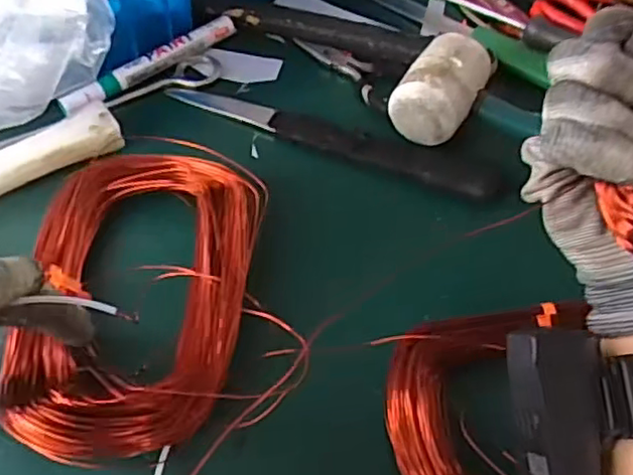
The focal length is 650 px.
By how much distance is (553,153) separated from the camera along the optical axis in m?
0.27

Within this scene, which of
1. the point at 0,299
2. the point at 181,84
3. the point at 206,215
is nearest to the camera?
the point at 0,299

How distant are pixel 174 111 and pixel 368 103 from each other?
13.6cm

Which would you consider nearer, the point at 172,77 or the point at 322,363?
the point at 322,363

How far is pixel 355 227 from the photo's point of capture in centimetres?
41.7

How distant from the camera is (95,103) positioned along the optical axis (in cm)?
44.4

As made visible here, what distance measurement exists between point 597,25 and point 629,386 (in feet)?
0.52

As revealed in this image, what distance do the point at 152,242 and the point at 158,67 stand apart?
0.14 m

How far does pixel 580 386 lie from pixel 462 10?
34.2 centimetres

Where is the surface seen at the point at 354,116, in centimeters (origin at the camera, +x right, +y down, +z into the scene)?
(2.6, -8.4, 44.9)

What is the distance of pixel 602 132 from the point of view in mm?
265

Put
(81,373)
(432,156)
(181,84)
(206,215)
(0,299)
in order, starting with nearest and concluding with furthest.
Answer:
(0,299) < (81,373) < (206,215) < (432,156) < (181,84)

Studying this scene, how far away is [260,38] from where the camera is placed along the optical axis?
0.50 meters

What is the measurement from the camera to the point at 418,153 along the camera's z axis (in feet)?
1.39

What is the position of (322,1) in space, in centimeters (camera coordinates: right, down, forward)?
(0.4, -19.1, 52.7)

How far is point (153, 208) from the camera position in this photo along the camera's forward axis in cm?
41.6

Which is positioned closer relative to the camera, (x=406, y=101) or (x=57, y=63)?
(x=57, y=63)

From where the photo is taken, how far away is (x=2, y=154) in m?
0.41

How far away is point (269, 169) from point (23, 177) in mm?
154

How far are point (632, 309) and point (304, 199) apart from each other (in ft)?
0.69

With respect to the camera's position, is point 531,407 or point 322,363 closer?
point 531,407

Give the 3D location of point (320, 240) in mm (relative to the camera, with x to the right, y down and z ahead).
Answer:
(2, 2, 414)

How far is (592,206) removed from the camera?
0.919 feet
